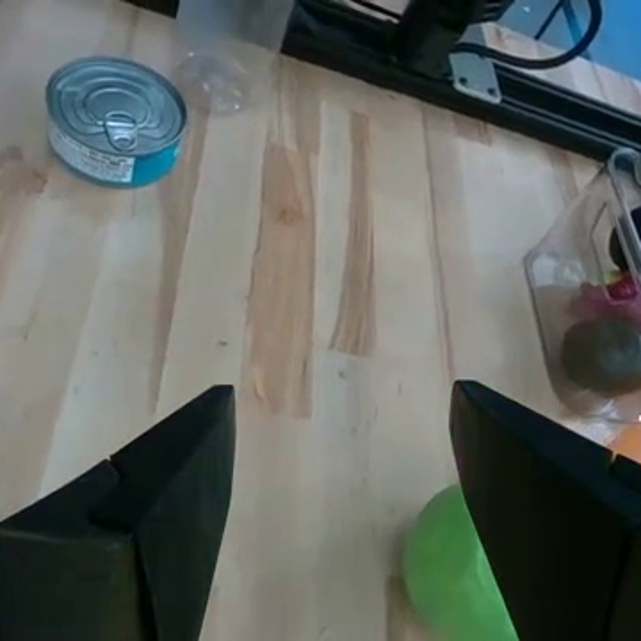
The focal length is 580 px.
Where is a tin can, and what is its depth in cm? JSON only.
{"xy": [116, 107], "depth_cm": 36.2}
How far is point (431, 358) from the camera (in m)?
0.387
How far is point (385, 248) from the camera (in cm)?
42.4
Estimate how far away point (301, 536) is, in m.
0.300
